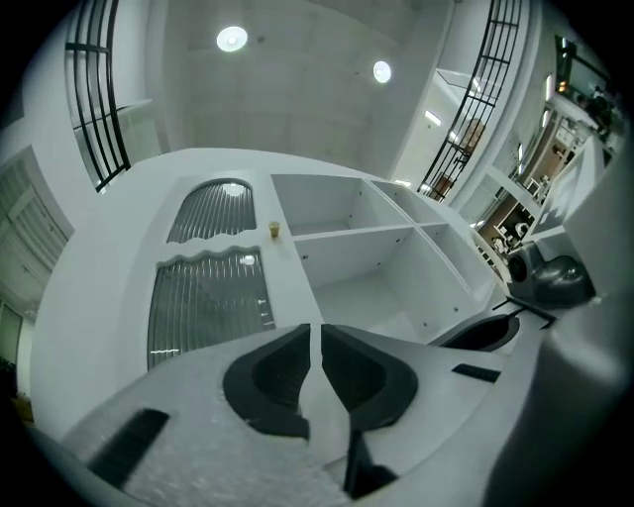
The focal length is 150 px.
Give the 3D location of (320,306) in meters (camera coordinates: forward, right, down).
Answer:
(0.451, 0.010, 0.172)

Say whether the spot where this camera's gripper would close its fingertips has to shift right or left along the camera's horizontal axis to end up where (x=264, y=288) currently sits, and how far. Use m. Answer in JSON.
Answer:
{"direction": "left", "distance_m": 0.083}

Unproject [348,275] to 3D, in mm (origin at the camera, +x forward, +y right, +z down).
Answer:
(516, 108, 85)

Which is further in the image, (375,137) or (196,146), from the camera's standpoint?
(375,137)

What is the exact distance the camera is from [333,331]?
93mm

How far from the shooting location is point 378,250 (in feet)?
1.491

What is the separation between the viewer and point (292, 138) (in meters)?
3.228

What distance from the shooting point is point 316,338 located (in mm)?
164

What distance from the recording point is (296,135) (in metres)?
3.202

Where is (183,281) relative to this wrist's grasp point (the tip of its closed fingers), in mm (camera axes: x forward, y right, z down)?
(68, -208, -8)

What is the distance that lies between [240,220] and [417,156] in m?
5.880

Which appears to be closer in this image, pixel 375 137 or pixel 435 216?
pixel 435 216

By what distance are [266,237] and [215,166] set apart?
124.7cm

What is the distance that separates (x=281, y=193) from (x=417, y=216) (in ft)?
2.106

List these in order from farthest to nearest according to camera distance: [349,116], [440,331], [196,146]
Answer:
[349,116]
[196,146]
[440,331]

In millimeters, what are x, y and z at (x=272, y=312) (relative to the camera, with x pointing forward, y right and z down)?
(180, -57, 78)

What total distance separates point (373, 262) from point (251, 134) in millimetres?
4132

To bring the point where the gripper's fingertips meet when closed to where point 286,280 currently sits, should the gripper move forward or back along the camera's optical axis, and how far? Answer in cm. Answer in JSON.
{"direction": "forward", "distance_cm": 10.2}

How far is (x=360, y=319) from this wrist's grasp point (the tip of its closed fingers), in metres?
0.393

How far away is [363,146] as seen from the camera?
379.3cm

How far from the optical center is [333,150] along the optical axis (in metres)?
3.752

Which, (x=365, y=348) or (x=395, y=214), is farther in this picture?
(x=395, y=214)

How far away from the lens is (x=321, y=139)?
3427mm

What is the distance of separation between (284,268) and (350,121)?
15.218ft

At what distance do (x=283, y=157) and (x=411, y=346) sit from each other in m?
1.691

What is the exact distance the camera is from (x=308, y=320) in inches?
7.14

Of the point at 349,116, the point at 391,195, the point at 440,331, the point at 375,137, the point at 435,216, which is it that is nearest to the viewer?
the point at 440,331
